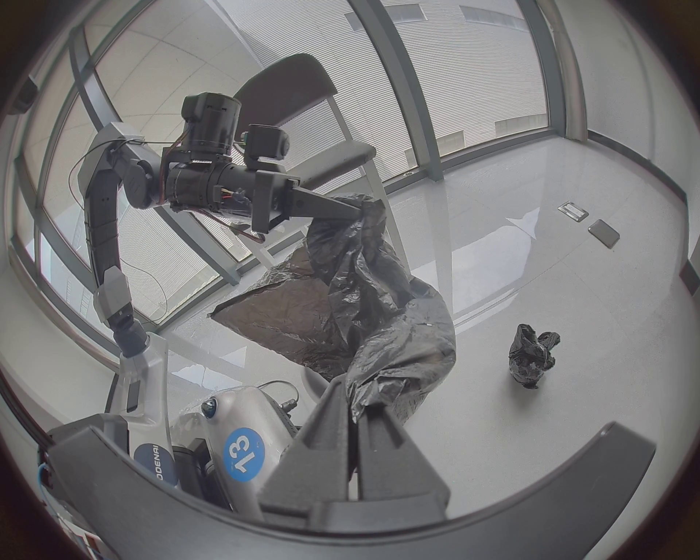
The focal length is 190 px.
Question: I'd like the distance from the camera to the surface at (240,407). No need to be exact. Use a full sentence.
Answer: The surface at (240,407) lies at roughly 30 cm from the camera.

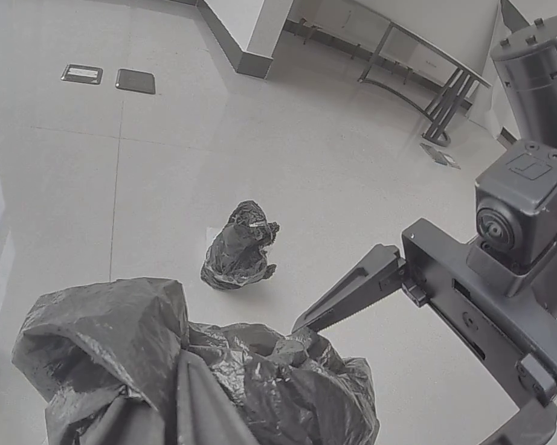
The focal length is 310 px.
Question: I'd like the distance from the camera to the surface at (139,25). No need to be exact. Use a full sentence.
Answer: The surface at (139,25) lies at roughly 121 cm from the camera.

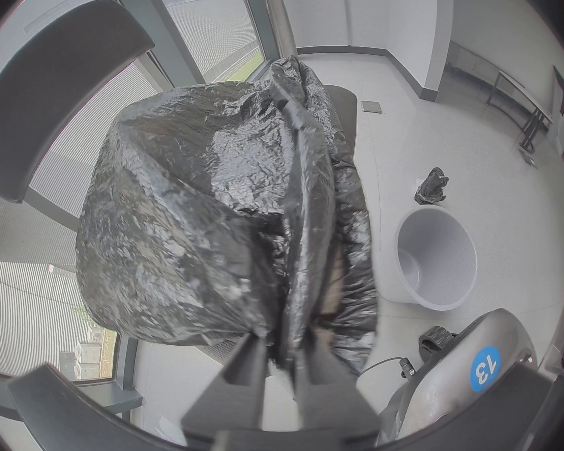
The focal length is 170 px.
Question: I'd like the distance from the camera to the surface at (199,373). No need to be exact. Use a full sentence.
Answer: The surface at (199,373) lies at roughly 44 cm from the camera.

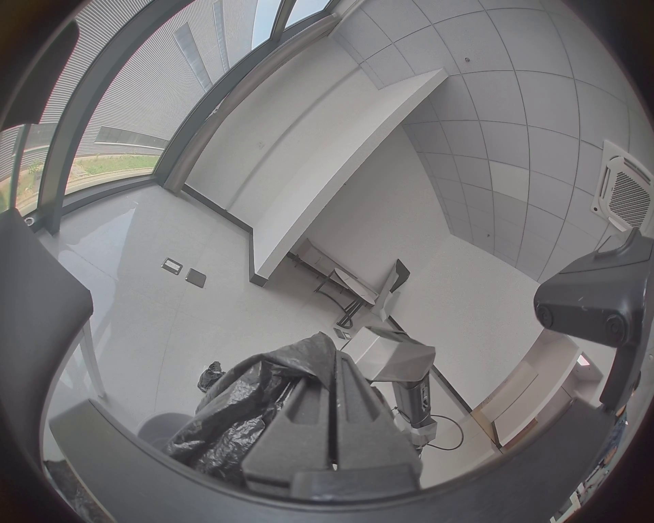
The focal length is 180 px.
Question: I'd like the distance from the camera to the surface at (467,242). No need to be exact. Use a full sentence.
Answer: The surface at (467,242) lies at roughly 355 cm from the camera.

